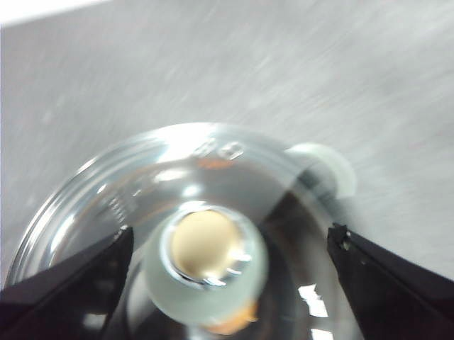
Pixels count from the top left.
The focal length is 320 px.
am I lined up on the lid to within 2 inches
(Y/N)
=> N
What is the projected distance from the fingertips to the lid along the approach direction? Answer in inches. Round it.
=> 6 inches
